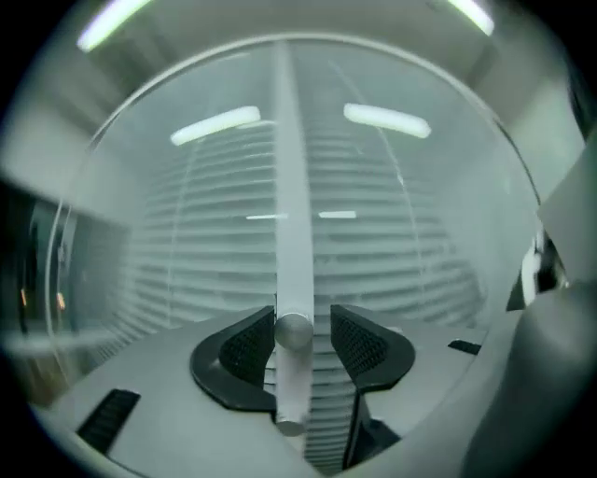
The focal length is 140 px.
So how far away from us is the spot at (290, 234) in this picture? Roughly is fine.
Approximately 12 centimetres.
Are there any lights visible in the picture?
Yes, there are.
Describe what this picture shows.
A fisheye view past two black gripper fingers shows a pale vertical bar with round knob-like parts, in front of a clear, rounded surface and horizontal slats, with bright lights overhead.
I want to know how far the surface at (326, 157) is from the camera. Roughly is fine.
Approximately 19 centimetres.
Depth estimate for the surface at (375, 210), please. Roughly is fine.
Approximately 17 centimetres.
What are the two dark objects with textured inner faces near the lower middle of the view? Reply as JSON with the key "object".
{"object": "gripper fingers"}
